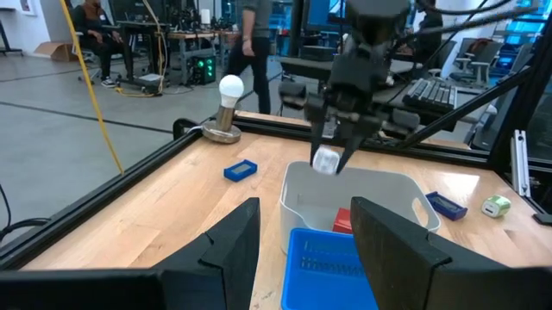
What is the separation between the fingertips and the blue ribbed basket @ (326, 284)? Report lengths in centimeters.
26 centimeters.
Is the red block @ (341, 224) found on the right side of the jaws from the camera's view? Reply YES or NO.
YES.
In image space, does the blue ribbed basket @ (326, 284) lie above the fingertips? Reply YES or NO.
NO.
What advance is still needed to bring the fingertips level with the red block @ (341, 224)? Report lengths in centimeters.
25 centimeters.
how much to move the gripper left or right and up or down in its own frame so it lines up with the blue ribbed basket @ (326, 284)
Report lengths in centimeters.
Right: 5 centimeters and down: 20 centimeters.
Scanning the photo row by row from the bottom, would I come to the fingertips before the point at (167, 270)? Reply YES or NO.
NO.
